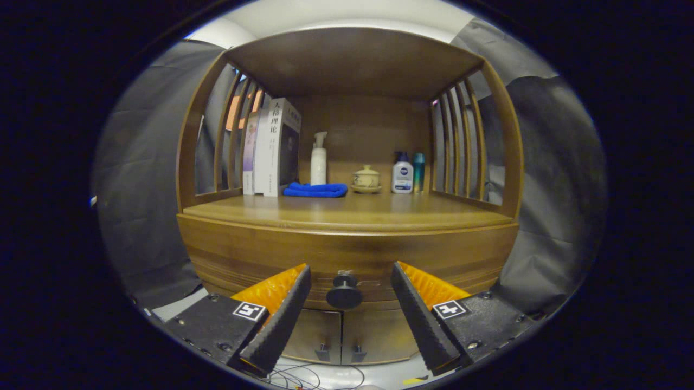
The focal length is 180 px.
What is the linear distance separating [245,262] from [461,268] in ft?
0.94

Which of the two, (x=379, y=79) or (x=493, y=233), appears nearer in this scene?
(x=493, y=233)

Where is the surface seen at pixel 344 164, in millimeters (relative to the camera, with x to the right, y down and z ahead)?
(-29, -137, 631)

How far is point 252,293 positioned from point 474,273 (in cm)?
27.8

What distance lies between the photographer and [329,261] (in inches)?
7.03

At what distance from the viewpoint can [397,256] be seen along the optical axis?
0.18 metres

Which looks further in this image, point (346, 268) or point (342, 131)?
point (342, 131)

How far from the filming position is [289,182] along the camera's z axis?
0.51 meters

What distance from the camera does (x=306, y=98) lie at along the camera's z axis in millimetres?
530

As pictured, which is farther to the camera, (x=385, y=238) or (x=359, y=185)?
(x=359, y=185)

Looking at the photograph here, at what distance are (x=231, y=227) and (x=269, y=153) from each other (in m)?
0.30

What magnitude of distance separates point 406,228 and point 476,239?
0.11m

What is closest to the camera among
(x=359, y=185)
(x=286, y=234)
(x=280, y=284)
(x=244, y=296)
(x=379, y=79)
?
(x=244, y=296)

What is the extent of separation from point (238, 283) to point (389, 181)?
0.59 metres

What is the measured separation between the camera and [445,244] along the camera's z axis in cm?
18.0

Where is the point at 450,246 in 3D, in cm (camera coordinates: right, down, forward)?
(12.1, 6.9, 18.1)

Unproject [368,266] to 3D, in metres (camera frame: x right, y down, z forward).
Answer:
(0.019, 0.088, 0.180)

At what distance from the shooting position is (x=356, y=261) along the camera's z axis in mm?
179

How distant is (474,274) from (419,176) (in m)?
0.45

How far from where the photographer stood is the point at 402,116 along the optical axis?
0.61 meters

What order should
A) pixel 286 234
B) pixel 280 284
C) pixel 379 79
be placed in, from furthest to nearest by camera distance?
pixel 379 79 → pixel 286 234 → pixel 280 284

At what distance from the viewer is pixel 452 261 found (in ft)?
0.60

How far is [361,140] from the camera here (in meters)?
0.62
